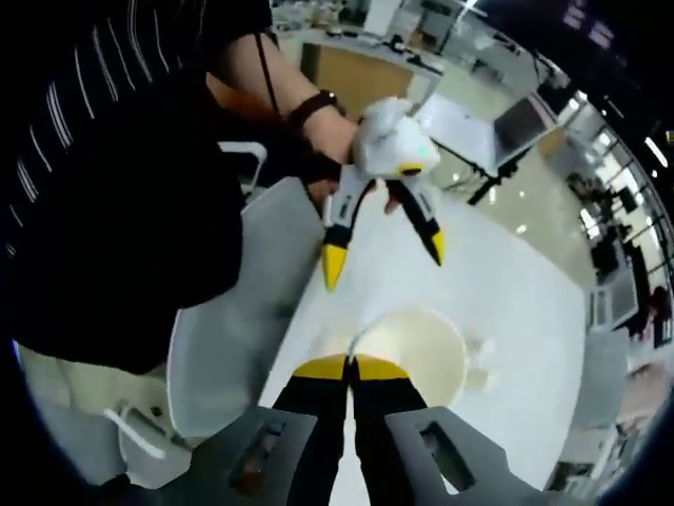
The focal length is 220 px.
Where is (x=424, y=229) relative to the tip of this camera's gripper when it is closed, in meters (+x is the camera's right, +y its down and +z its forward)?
(0.085, -0.090, 0.143)

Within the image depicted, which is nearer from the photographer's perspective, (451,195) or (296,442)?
(296,442)

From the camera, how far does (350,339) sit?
0.39 m

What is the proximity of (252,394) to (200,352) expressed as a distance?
152mm

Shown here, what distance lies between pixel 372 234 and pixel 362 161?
0.950 ft

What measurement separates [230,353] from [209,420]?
0.13 meters

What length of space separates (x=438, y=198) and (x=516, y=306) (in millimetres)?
390

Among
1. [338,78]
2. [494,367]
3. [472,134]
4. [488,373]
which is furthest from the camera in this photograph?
[338,78]

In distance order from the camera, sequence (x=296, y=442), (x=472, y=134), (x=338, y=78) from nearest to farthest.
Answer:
(x=296, y=442) < (x=472, y=134) < (x=338, y=78)

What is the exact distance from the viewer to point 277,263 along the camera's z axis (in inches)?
14.43

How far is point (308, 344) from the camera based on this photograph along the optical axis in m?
0.37

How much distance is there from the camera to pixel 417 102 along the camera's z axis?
167.0 centimetres

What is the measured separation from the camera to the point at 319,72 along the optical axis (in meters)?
1.44

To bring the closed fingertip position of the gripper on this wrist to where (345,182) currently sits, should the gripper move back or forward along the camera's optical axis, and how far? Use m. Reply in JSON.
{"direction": "forward", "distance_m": 0.093}

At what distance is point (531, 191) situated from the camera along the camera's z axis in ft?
7.79

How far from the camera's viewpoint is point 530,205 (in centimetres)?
221.4

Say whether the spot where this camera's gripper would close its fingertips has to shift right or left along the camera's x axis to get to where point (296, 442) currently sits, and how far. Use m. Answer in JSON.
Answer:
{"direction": "left", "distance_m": 0.025}

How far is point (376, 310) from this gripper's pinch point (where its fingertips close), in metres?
0.30

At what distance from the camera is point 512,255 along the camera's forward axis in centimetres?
56.8

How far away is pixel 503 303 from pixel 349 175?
1.783ft

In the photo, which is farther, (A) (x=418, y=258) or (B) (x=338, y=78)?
(B) (x=338, y=78)

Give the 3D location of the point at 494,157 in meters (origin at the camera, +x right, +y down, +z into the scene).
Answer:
(0.385, -0.262, 0.456)

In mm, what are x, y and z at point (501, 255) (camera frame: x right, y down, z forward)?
(457, -3, 555)

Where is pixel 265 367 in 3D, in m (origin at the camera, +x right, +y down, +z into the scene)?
(-0.161, 0.215, 0.374)

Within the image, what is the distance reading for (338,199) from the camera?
22.0 cm

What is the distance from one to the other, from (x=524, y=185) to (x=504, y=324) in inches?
123.10

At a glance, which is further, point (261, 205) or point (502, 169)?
point (502, 169)
